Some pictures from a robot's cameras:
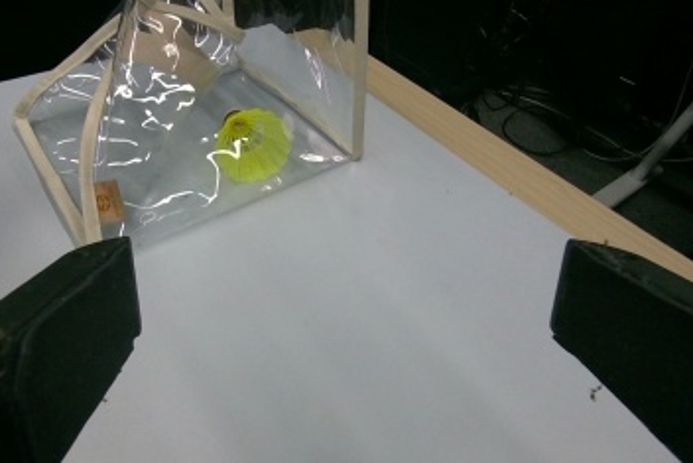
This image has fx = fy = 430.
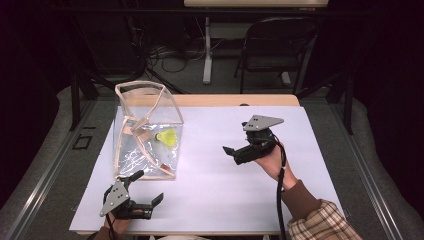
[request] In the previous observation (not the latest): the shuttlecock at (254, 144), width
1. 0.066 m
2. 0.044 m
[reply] 1.
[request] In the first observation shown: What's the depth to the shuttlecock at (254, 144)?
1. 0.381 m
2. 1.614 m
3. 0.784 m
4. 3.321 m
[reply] 1.
